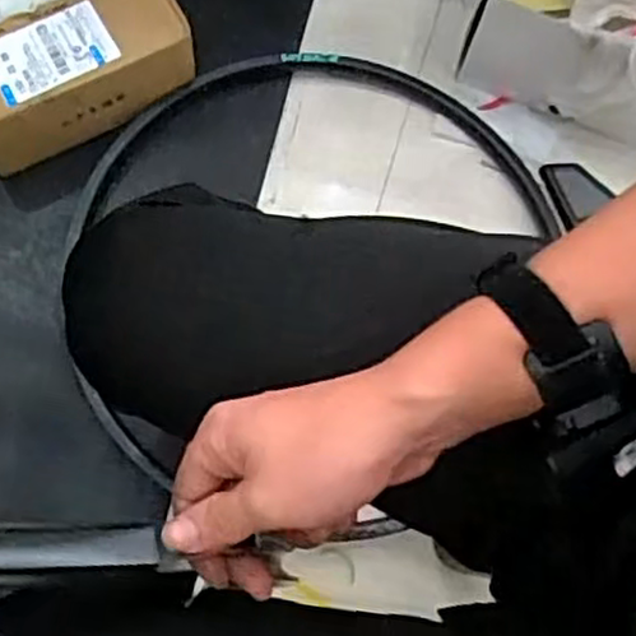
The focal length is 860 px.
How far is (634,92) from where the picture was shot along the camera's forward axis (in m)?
0.949

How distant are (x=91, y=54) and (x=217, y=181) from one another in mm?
226

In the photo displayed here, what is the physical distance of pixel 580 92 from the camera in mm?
980

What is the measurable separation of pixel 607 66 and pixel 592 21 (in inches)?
6.06

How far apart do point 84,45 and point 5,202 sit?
0.699 ft

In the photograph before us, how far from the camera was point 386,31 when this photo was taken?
1135 millimetres

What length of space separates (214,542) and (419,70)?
859 millimetres

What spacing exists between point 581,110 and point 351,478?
29.41 inches

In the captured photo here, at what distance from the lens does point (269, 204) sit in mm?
1028

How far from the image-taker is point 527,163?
107.9cm

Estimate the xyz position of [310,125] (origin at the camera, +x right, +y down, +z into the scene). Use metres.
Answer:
(-0.010, -0.242, 1.065)

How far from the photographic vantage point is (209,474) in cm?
40.8

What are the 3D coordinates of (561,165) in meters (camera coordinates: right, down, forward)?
(0.291, -0.190, 1.078)

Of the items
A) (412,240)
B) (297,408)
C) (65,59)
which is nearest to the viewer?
(297,408)

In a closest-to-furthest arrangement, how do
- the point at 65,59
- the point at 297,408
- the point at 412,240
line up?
the point at 297,408
the point at 412,240
the point at 65,59

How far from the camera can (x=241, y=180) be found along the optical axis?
3.486 ft

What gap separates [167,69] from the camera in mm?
969

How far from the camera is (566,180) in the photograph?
1086mm

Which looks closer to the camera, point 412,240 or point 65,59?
point 412,240

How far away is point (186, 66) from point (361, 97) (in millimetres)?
225

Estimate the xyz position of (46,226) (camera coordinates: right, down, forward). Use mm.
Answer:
(-325, -110, 997)

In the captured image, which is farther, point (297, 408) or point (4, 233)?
point (4, 233)
